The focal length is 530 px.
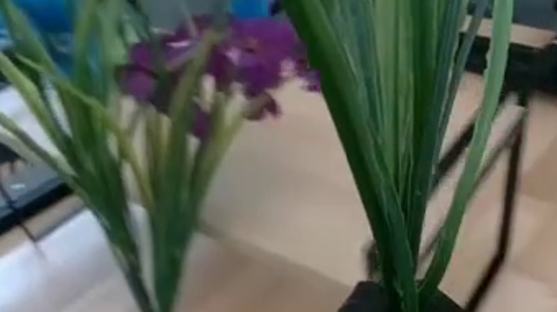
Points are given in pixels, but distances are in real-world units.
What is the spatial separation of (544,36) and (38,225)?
716 millimetres

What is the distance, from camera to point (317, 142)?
361 mm

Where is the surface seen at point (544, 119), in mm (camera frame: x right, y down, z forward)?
(315, -44, 609)

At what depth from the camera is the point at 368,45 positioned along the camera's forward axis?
99 millimetres

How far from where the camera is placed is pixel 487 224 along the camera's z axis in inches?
18.92

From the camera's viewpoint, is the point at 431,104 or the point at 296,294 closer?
the point at 431,104

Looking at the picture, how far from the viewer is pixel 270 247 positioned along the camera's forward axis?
0.933 feet

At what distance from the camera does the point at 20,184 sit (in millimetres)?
605

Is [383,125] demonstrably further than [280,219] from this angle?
No

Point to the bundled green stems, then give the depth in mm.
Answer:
[395,293], 91 mm

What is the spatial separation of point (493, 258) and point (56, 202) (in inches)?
17.99

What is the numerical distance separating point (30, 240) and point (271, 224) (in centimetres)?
35.4

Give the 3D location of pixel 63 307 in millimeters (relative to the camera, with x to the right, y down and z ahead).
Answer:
(-187, 133, 469)

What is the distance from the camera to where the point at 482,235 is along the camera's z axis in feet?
1.54

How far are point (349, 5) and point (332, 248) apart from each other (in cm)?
19.3

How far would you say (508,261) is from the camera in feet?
1.44

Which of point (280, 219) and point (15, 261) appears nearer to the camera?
point (280, 219)

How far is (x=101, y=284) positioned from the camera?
486 mm
